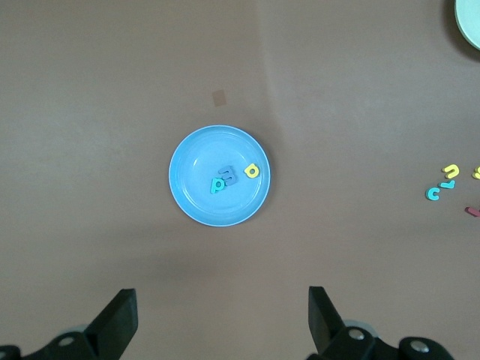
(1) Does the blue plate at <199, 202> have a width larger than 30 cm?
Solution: no
